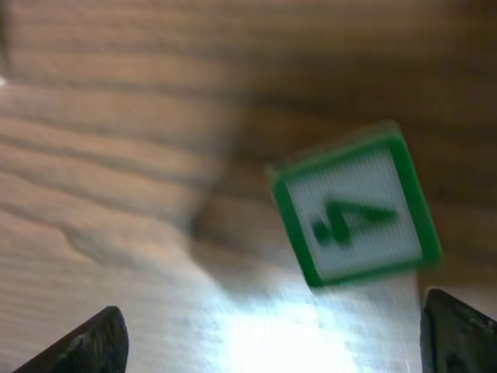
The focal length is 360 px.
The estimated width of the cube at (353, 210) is 1.2 inches.
